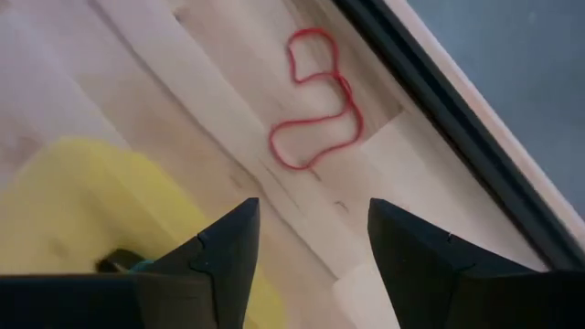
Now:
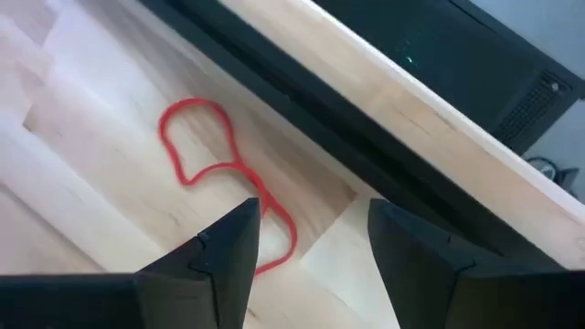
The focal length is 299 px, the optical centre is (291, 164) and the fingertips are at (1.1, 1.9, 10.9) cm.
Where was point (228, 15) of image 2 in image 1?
out of view
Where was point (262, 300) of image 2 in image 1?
[329, 166]
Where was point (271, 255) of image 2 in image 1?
[341, 139]
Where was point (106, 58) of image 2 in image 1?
out of view
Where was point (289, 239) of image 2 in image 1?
[355, 131]
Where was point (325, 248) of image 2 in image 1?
[380, 141]
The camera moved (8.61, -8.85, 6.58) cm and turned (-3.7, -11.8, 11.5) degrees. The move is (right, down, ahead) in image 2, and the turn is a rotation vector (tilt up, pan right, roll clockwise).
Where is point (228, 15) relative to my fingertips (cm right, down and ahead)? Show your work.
Match in image 1: out of view, so can't triangulate
Depth ≈ 11.4 cm
Right of the camera = (x − centre x) × depth / focal length = (228 − 291) × 11.4 / 299 = -2.4 cm
Down from the camera = (y − centre y) × depth / focal length = (15 − 164) × 11.4 / 299 = -5.7 cm
Offset = (right, down, depth) − fingertips = (-2.4, -5.7, 11.4) − (1.1, 1.9, 10.9) = (-3.5, -7.6, 0.5) cm
Between the fingers? no
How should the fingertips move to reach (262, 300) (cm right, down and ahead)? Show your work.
Match in image 1: (329, 166)
Lens distortion: small
Corrected for the turn = (329, 166) rotated by (3.7, 11.8, -11.5) degrees = (392, 132)
Parallax in y = 132 − 300 = -168 px
Pixels from centre = 132 − 164 = -32 px
Depth = (focal length × move down − pixels from centre × move ahead) / parallax = (299 × (-8.85) − (-32) × 6.58) / (-168) = (-2646.15 − (-210.56)) / (-168) = -2435.59 / (-168) = 14.5 cm
Right of the camera = (x − centre x) × depth / focal length = (262 − 291) × 14.5 / 299 = -1.4 cm
Down from the camera = (y − centre y) × depth / focal length = (300 − 164) × 14.5 / 299 = 6.6 cm
Offset = (right, down, depth) − fingertips = (-1.4, 6.6, 14.5) − (1.1, 1.9, 10.9) = (-2.5, 4.7, 3.6) cm
Between the fingers? no
